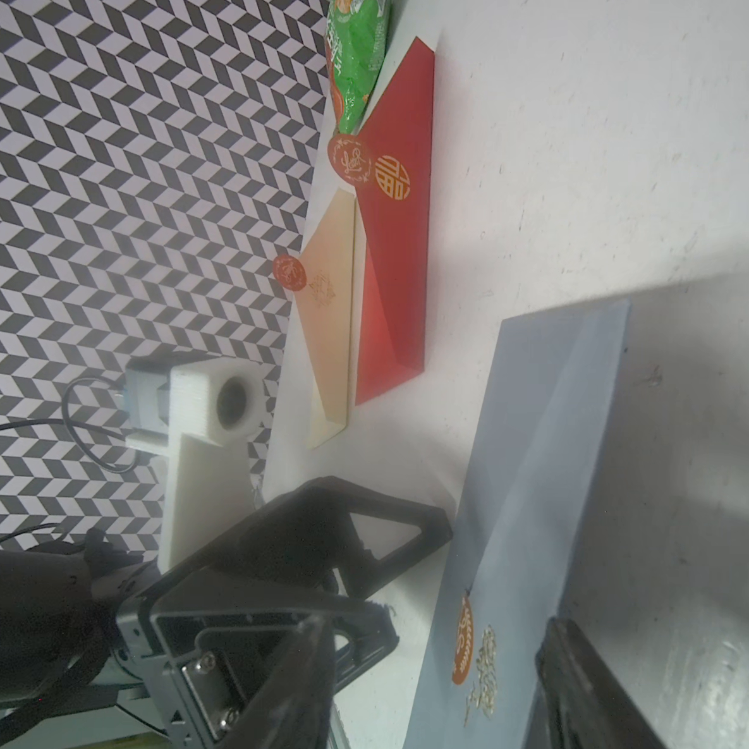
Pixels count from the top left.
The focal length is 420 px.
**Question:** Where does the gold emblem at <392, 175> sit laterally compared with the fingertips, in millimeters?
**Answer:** left 16mm

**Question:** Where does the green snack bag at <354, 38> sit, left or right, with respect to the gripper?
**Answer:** left

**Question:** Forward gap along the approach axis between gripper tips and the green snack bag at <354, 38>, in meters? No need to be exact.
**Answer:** roughly 0.40m

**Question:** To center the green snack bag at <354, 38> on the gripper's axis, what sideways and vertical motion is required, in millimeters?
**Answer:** left 58mm; up 185mm

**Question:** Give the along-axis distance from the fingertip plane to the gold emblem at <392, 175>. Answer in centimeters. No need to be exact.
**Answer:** roughly 21cm

